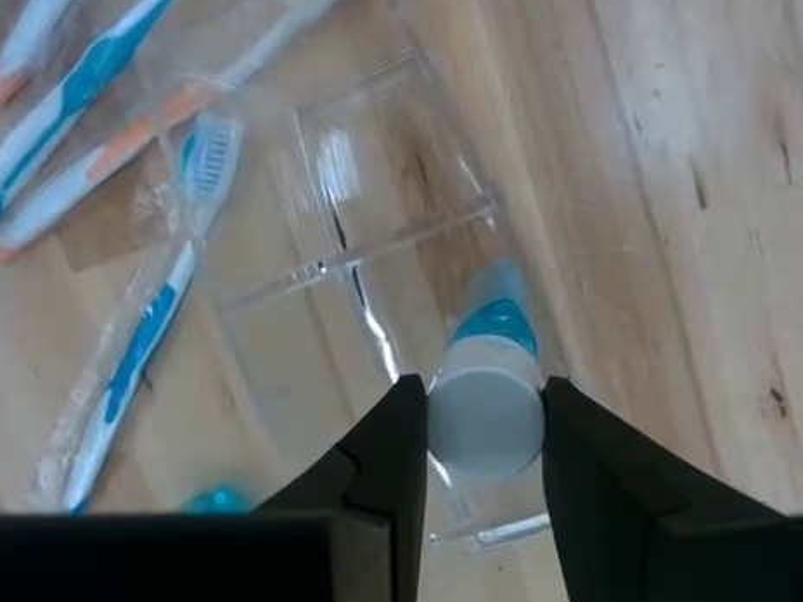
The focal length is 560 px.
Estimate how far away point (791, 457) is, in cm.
18.9
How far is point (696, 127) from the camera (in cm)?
17.4
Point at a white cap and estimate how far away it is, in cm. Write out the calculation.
Pixel: (485, 395)
Edge pixels: (487, 336), (487, 480)
Span in pixels = 480 - 336 = 144 px
Real span: about 2.6 cm
Distance from the camera = focal length * real span / span in pixels = 560 * 2.6 / 144 = 10.1 cm
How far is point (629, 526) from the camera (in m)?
0.064
